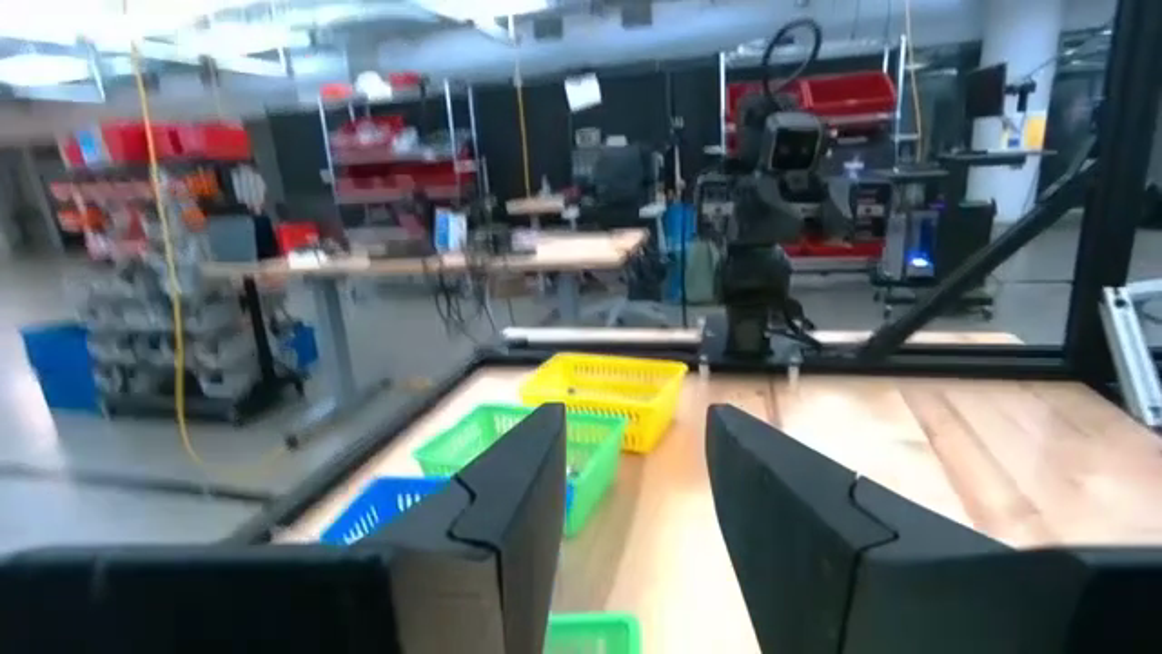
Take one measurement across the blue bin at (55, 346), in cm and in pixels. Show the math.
Real span ≈ 46.0 cm
Edge pixels: (52, 324), (68, 410)
Apparent span = √((68 - 52)² + (410 - 324)²) = 87 px
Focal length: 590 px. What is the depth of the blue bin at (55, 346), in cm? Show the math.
Distance from the camera = focal length · real span / apparent span = 590 · 46.0 / 87 = 312.0 cm
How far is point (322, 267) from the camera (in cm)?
223.8
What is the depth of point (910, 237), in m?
3.579
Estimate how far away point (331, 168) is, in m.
4.786
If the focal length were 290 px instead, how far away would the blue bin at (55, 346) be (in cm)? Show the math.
Distance from the camera = focal length · real span / apparent span = 290 · 46.0 / 87 = 153.3 cm
